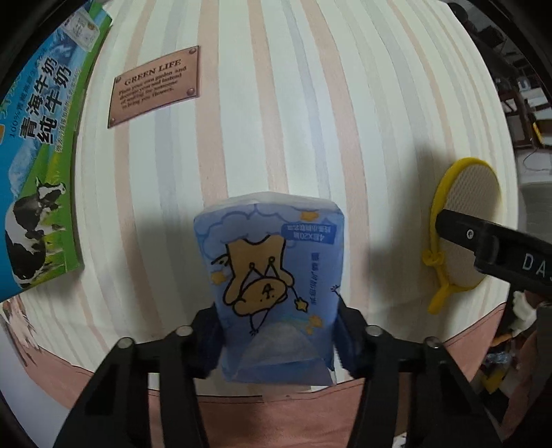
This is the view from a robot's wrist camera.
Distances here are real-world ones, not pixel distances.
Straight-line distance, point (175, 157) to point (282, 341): 137mm.
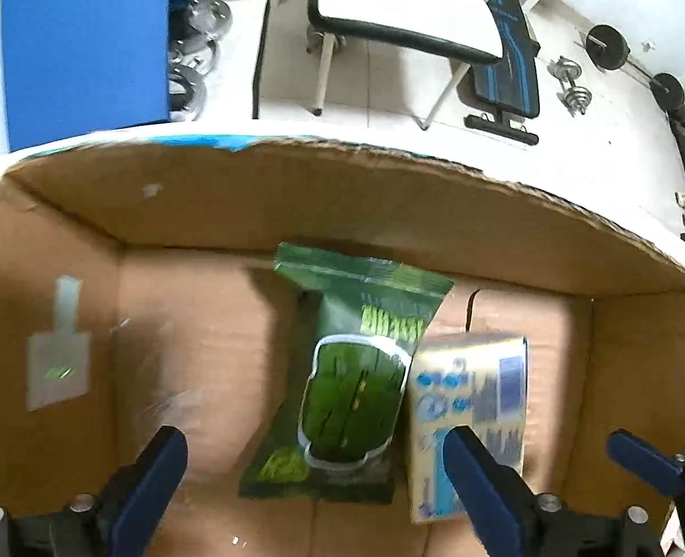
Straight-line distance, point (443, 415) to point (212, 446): 138mm.
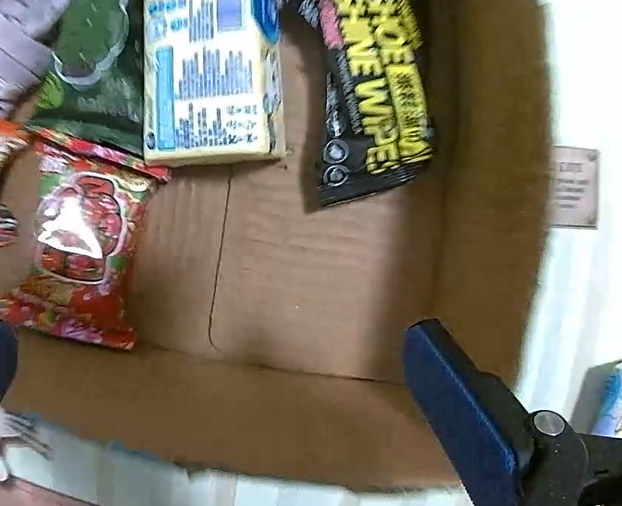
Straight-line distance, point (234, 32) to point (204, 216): 106mm.
